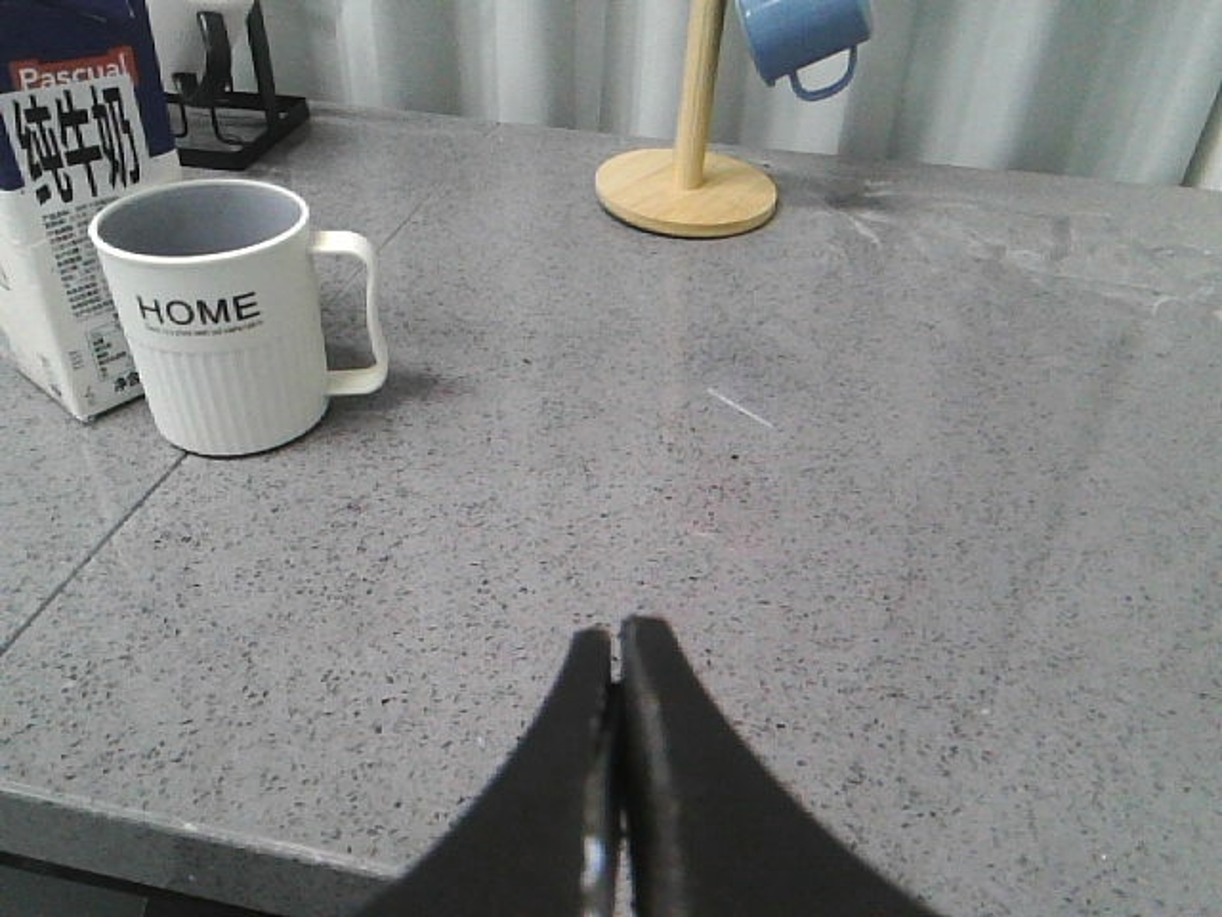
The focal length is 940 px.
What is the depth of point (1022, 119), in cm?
74.5
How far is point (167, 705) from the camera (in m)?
0.31
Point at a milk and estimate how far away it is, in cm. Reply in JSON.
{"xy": [75, 213], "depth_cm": 39.3}
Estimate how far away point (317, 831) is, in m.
0.28
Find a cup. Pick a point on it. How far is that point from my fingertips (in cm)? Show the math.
Where the fingertips would meet: pixel (629, 694), depth ≈ 11.7 cm
Cup: pixel (216, 316), depth ≈ 37.1 cm
Ahead = object depth - fingertip depth = 37.1 - 11.7 = 25.4 cm
Right of the fingertips ≈ -15.5 cm
Down from the fingertips ≈ -7.9 cm
Distance = sqrt(ahead^2 + right^2 + down^2) = sqrt(25.4^2 + (-15.5)^2 + (-7.9)^2) = 30.8 cm
